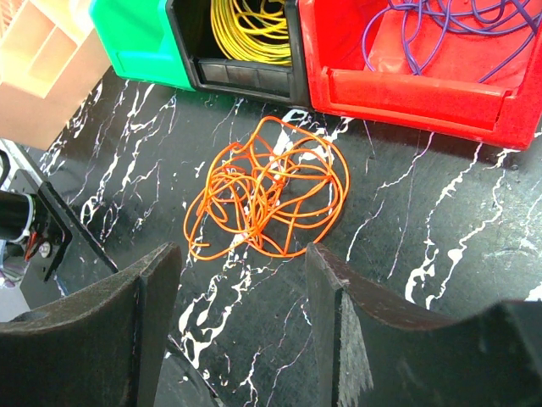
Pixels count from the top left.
What's the distance from the claw tips to the red bin at (x=487, y=112)?
133 mm in a straight line.

Please find the distance between the black bin at (x=260, y=80) and the gripper's fingertips.
Around 151 mm, I'd say.

